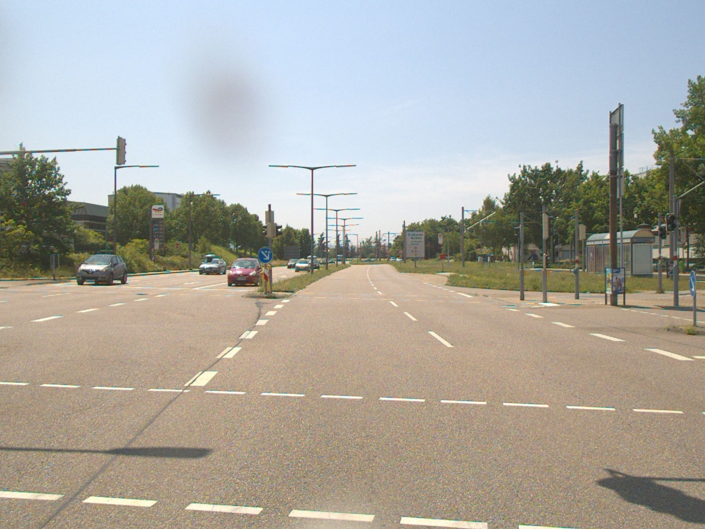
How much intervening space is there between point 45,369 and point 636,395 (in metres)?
7.78

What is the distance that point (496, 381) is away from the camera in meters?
9.60

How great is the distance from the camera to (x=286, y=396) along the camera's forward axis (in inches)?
332

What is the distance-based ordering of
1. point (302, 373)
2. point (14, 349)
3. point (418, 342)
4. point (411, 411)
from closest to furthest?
point (411, 411), point (302, 373), point (14, 349), point (418, 342)

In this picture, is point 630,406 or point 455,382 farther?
point 455,382

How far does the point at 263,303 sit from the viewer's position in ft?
85.1

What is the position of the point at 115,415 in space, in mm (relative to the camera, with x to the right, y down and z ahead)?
(-2322, 1415, 7398)

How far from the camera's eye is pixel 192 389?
891cm

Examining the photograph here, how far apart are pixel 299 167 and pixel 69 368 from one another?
5369 centimetres

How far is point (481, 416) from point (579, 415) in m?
0.99

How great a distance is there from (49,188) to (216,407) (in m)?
57.4

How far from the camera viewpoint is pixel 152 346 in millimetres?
13235

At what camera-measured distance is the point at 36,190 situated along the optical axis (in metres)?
60.0

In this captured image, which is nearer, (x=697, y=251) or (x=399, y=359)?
(x=399, y=359)

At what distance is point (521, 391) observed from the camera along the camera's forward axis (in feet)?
29.2

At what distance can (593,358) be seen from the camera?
11926 mm

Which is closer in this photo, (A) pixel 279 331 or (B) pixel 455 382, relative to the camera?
(B) pixel 455 382

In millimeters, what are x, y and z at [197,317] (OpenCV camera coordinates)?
(-4012, 1318, 19447)

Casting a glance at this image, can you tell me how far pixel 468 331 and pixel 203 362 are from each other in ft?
23.3

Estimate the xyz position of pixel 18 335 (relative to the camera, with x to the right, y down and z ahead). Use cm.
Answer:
(-644, 130, 1457)

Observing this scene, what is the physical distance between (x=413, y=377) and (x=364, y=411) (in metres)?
2.27

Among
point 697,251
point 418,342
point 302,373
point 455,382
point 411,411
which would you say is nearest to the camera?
point 411,411

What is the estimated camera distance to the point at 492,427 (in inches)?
271
